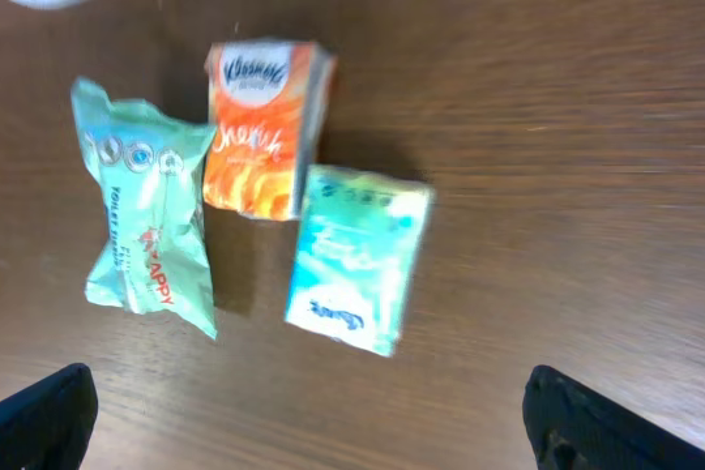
Operator: To find the orange-and-white crinkly snack packet near (270, 73) in the image after spotting the mint-green pouch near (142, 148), should I look right or left?
[A] right
[B] left
Robot: A
Operator: Suppose the mint-green pouch and a cup placed at the exact middle of the image trade positions. Which way does the mint-green pouch travel, right or left?
[A] right
[B] left
Robot: A
